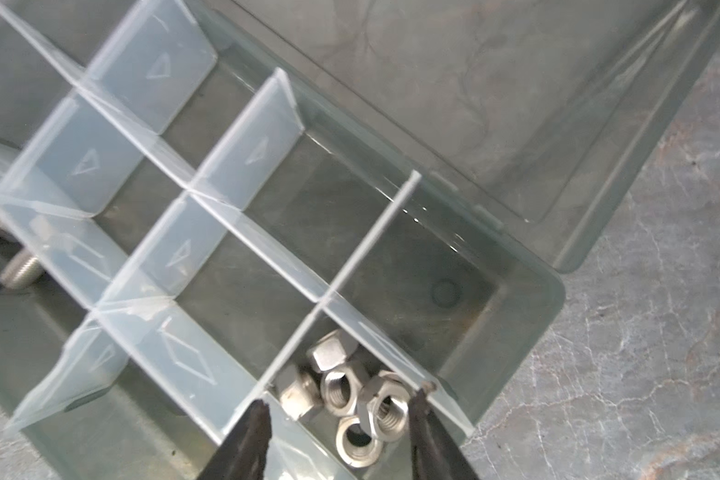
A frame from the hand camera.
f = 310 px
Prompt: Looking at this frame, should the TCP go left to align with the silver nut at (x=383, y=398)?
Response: Nope

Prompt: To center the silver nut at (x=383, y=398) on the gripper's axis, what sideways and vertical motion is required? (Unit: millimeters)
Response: It's 26 mm right and 44 mm down in the gripper's frame.

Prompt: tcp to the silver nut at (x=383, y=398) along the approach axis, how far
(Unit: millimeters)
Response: Around 44 mm forward.

